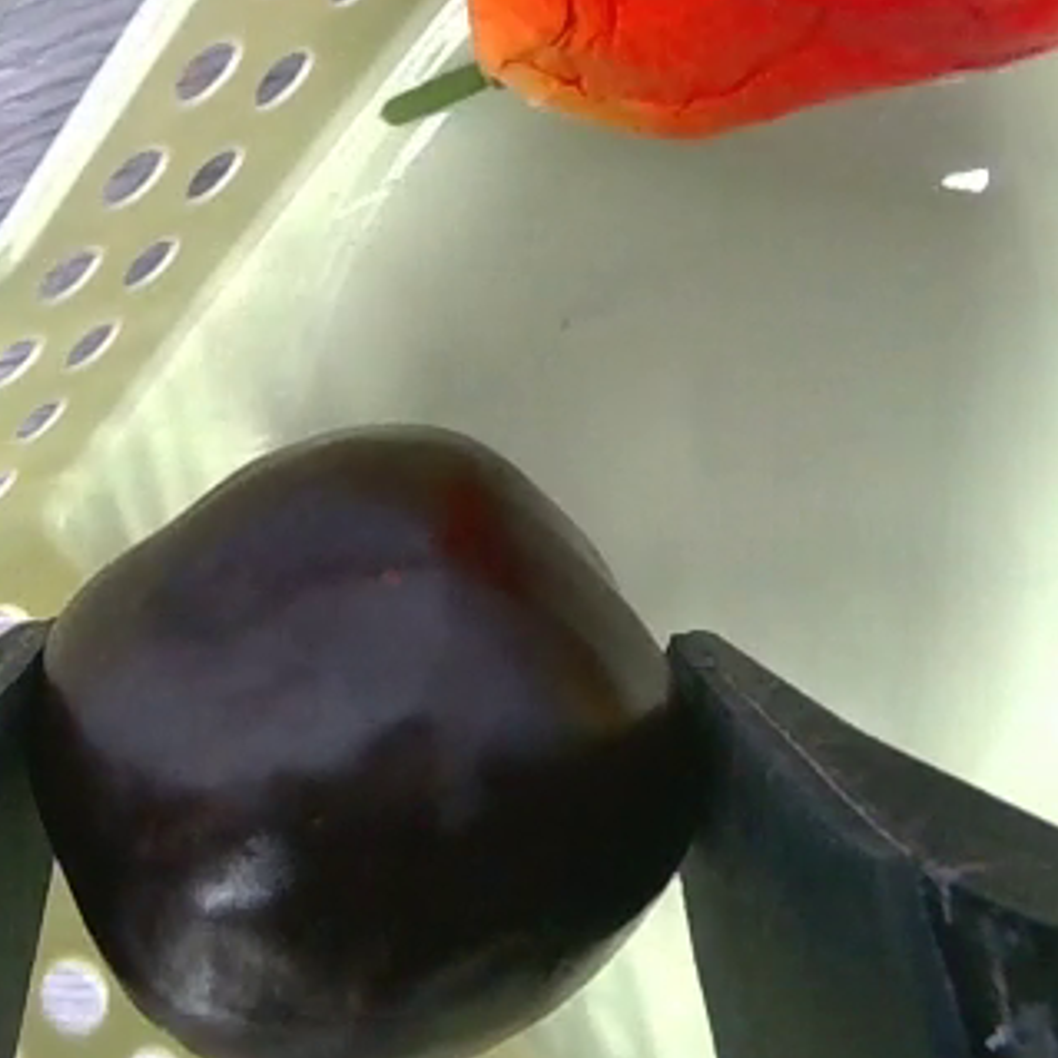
**Question:** Tell me the width of the dark purple eggplant in the real world. Use cm.
**Answer:** 5.8

